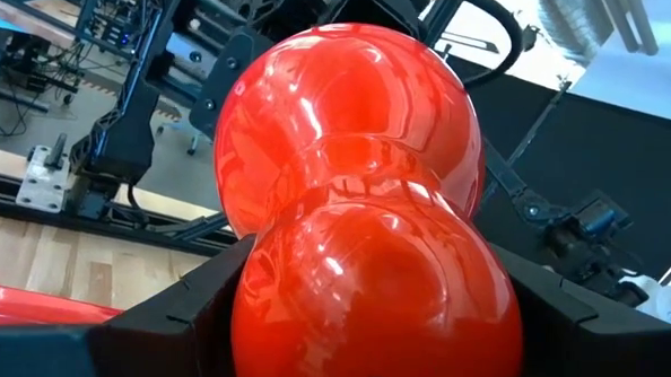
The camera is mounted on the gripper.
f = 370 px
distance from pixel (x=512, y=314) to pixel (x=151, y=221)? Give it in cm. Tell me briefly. Somewhere around 63.5 centimeters.
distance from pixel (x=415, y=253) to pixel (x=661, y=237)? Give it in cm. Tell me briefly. Somewhere around 180.1 centimeters.
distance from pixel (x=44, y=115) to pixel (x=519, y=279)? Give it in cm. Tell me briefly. Somewhere around 317.8 centimeters.
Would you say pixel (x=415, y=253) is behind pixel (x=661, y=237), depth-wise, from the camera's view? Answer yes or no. No.
